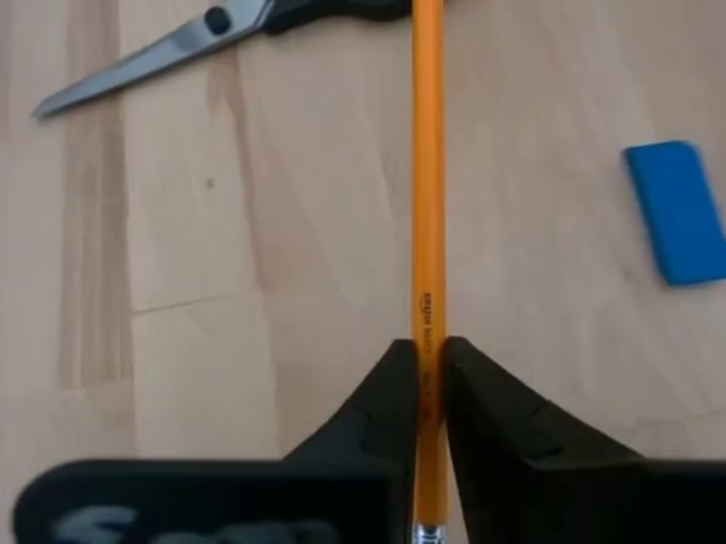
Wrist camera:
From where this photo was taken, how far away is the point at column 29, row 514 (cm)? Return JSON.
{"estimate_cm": 4}

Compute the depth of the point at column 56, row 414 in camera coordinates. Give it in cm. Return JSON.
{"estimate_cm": 16}

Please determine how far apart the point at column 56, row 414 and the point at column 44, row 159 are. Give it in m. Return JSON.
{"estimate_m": 0.10}

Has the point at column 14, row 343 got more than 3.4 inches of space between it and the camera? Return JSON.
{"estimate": true}

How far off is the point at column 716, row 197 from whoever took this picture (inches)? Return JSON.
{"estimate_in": 6}

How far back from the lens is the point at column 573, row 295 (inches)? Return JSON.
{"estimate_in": 6}

